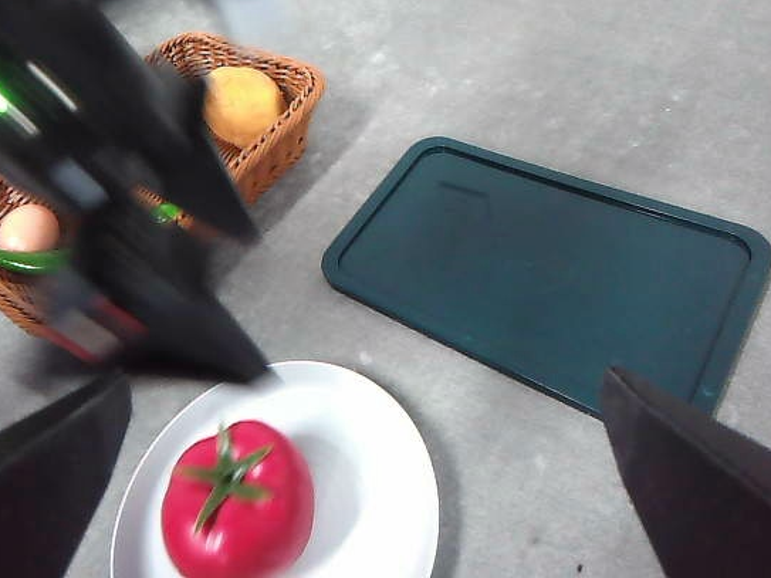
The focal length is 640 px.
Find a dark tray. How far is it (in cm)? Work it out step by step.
Position in the image: (553, 273)
Edge pixels: (347, 225), (744, 343)
Span in pixels = √((744 − 347)² + (343 − 225)²) = 414 px
Physical span ≈ 26.7 cm
Depth = focal length × physical span ÷ span in pixels = 640 × 26.7 ÷ 414 = 41.3 cm
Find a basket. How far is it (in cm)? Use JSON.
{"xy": [290, 131], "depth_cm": 49.0}
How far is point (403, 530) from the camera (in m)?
0.344
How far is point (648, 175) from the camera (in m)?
0.463
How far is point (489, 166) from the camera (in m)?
0.496
